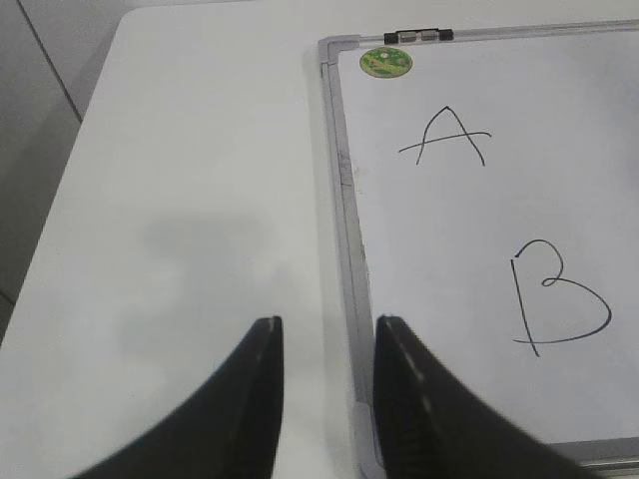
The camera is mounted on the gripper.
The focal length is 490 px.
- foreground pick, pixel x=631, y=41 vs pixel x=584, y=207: Pixel x=584, y=207.
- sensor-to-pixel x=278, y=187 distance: 46 cm.
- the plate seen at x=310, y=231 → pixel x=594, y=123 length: Plate not found.
